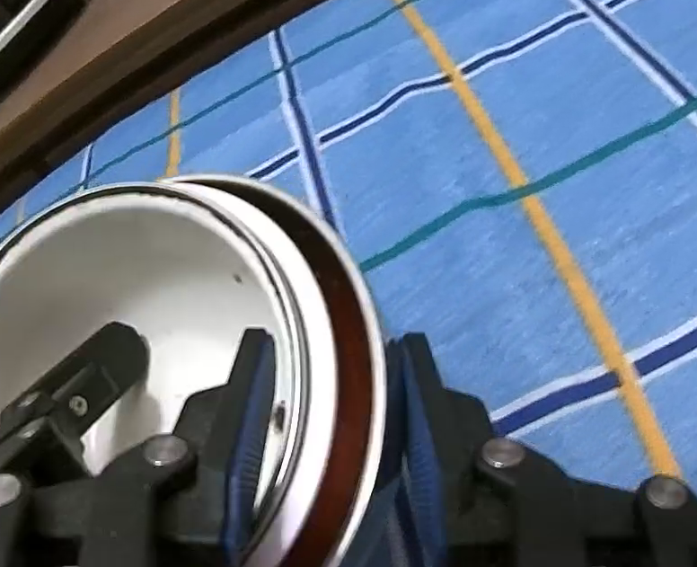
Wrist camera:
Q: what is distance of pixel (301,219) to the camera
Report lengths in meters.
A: Around 0.124 m
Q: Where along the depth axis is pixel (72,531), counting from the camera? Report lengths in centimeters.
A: Around 6.9 cm
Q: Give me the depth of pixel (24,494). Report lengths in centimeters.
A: Around 7.0 cm
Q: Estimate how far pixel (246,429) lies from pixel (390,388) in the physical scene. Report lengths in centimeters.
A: Around 2.9 cm
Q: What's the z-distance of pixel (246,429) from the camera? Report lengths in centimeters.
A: Around 9.1 cm
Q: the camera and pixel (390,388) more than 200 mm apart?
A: No
